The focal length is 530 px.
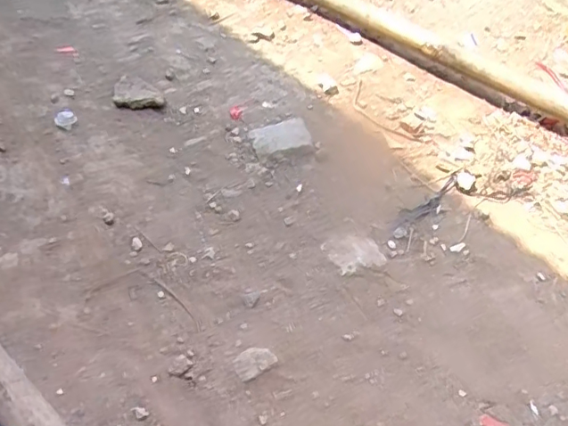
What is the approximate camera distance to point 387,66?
4.611 feet

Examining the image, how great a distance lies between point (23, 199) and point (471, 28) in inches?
51.26

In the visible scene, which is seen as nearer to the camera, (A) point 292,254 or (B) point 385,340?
(B) point 385,340

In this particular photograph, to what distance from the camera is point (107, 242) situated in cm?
98.0

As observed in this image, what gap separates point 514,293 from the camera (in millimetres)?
1000

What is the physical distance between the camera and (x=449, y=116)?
1.305m

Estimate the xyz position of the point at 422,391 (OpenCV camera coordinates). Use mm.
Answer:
(223, 288, 853)

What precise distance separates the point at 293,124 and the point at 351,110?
0.549 feet

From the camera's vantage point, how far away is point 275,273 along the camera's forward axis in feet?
3.213

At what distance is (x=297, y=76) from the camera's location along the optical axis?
1.340 metres

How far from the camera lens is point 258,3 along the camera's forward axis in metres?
1.552

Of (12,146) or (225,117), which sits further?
(225,117)

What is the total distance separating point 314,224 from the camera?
1059 millimetres

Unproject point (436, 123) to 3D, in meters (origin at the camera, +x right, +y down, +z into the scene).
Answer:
(0.370, -0.217, 1.280)

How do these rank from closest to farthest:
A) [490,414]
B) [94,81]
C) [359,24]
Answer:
[490,414] → [94,81] → [359,24]

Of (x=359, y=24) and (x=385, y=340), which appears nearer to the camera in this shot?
(x=385, y=340)

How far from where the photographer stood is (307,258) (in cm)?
100.5

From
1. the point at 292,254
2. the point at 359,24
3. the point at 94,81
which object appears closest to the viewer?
the point at 292,254

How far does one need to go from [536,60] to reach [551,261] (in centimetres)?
71.6

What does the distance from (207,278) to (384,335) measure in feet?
1.085

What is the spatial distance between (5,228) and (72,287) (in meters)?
0.184

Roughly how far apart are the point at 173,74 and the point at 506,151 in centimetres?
81.5

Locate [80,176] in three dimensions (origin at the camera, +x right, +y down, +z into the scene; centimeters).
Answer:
(-40.8, -7.4, 106.7)
